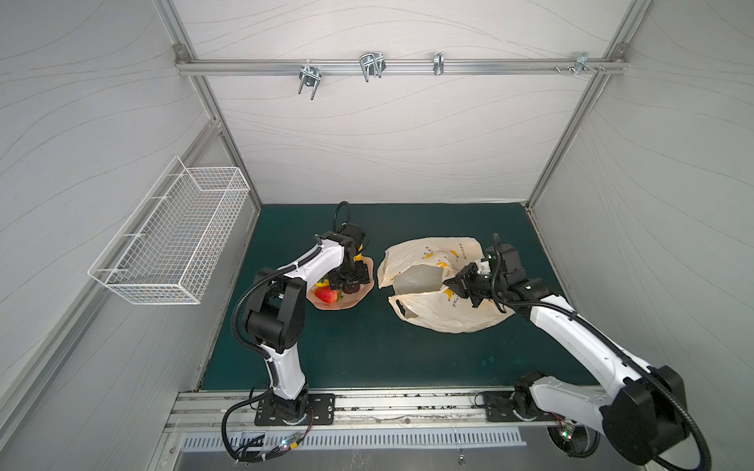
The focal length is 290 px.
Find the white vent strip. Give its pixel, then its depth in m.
(231, 442), 0.713 m
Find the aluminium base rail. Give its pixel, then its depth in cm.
(192, 412), 75.8 cm
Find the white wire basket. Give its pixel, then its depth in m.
(170, 249), 0.700 m
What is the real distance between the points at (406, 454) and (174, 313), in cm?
68.6
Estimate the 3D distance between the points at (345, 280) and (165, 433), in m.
0.580
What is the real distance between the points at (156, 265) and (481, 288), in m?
0.768
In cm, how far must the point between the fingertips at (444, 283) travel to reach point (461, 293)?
8.2
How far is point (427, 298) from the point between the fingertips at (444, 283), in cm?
8.7
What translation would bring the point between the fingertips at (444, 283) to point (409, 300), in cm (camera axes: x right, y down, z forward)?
-10.5, 3.6, -6.0
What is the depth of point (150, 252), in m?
0.657
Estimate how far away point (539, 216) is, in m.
1.254
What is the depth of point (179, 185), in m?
0.750
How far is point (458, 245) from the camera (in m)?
1.073
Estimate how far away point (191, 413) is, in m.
0.757
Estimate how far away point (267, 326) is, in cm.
49.8
